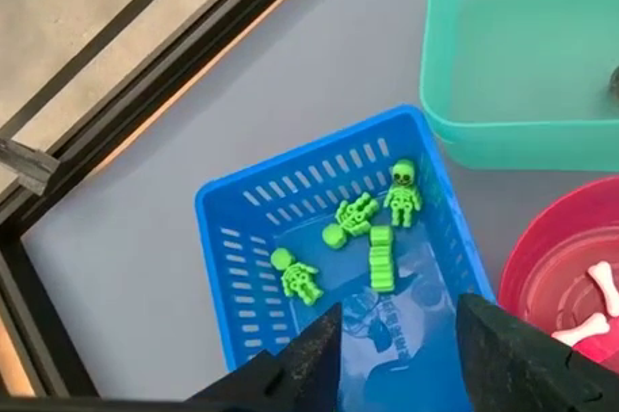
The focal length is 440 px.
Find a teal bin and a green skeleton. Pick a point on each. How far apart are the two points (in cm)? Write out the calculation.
Teal bin: pixel (526, 49), depth ~ 24.3 cm
Green skeleton: pixel (297, 281), depth ~ 23.3 cm
Offset in the image plane ~ 18.0 cm
Depth offset = 24.3 - 23.3 = 1.0 cm
Total distance = sqrt(offset in the image plane**2 + depth offset**2) = sqrt(18.0**2 + 1.0**2) = 18.0 cm
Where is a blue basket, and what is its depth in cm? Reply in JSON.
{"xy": [264, 208], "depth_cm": 22.9}
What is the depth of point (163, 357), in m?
0.257
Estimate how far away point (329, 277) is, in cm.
24.0
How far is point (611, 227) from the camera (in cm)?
20.4
